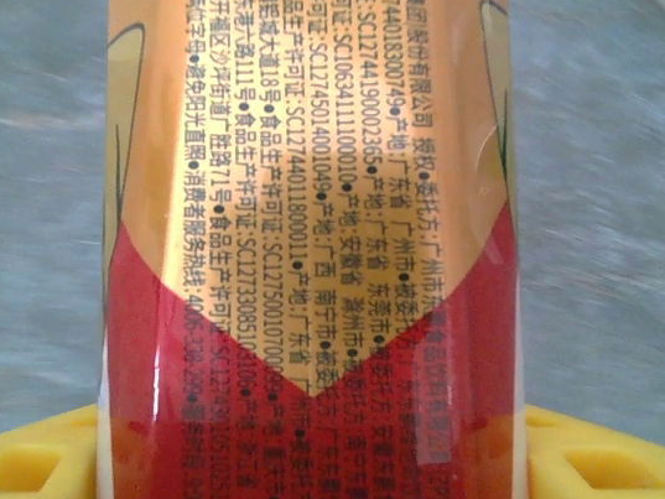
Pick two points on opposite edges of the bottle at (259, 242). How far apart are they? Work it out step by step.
True size ≈ 5.2 cm
Edges: (103, 242), (515, 242)
Size in the image = 515 - 103 = 412 px
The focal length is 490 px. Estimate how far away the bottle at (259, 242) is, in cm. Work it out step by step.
Depth = focal length · true size / size in the image = 490 · 5.2 / 412 = 6.2 cm
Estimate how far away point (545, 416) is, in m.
0.081
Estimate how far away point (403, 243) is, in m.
0.057
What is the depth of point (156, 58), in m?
0.063
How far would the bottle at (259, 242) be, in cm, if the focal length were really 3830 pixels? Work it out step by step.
Depth = focal length · true size / size in the image = 3830 · 5.2 / 412 = 48.3 cm
